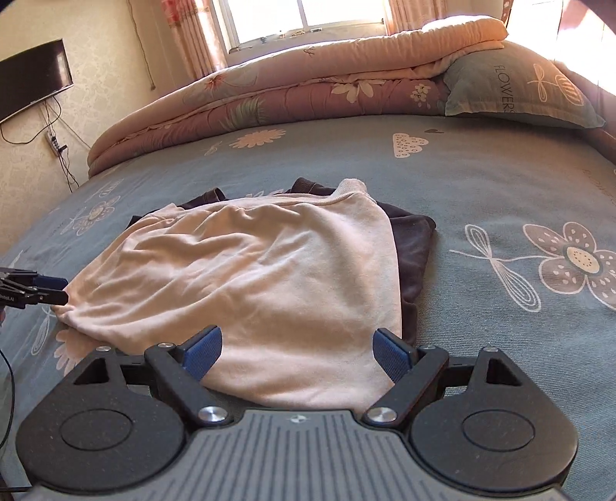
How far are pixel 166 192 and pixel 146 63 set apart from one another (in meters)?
2.361

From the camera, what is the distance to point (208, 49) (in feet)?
5.998

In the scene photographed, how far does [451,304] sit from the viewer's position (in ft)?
0.663

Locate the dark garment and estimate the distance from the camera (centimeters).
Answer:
(414, 247), 24.9 centimeters

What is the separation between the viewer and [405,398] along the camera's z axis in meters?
0.066

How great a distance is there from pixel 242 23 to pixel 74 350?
2775 mm

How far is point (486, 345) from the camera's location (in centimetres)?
16.6

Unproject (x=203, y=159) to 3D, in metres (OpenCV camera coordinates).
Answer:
(-0.239, -0.267, 0.672)

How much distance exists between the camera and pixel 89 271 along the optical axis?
36.1 centimetres

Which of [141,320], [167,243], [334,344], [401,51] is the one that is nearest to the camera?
[334,344]

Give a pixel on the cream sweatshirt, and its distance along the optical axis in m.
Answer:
(250, 278), 0.256 m

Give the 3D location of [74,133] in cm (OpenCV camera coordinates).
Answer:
(-156.4, -92.1, 140.3)

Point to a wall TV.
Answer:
(31, 81)

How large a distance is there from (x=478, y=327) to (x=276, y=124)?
799mm

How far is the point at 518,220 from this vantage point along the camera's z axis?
252 millimetres

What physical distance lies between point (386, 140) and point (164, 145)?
2.935 ft

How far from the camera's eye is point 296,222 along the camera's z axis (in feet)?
1.001

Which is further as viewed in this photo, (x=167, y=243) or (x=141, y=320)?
(x=167, y=243)

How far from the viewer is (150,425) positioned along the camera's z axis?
4.7 cm

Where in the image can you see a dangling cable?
[12,406]

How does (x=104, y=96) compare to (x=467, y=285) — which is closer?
(x=467, y=285)
